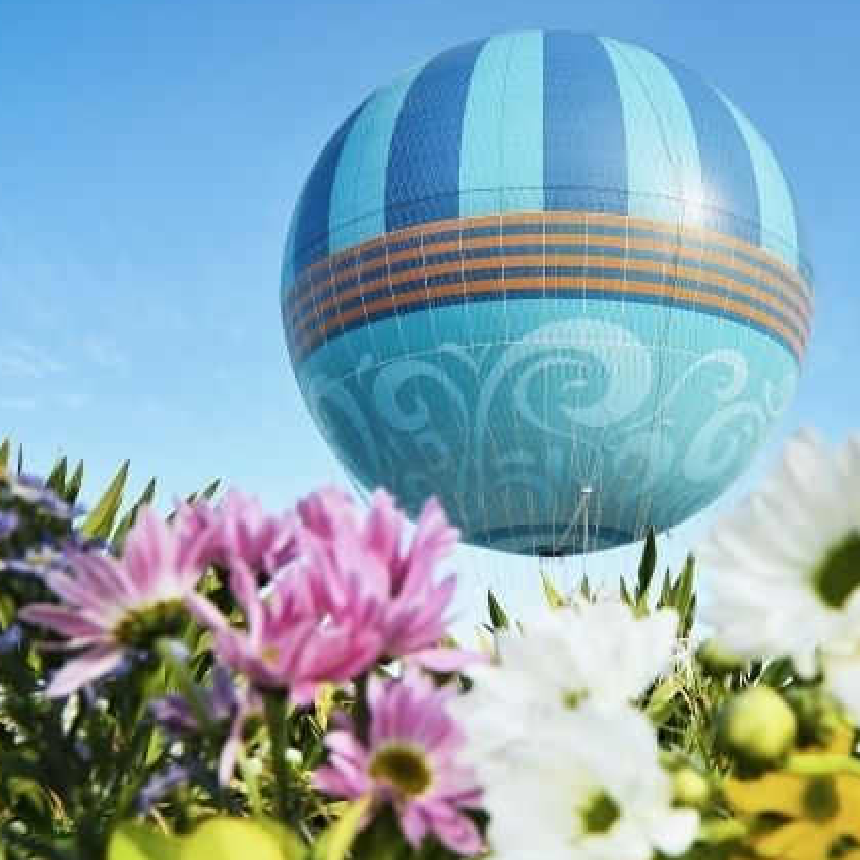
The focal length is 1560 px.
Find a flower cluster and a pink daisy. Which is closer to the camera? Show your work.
Flower cluster: at (572, 769), depth ≈ 36.5 cm
Pink daisy: at (125, 598), depth ≈ 44.4 cm
Compare the depths: 36.5 < 44.4
Closer: flower cluster
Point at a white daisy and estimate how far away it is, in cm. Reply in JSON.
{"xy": [840, 572], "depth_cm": 36.9}
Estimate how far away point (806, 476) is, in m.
0.362
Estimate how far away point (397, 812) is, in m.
0.423
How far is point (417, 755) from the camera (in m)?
0.430
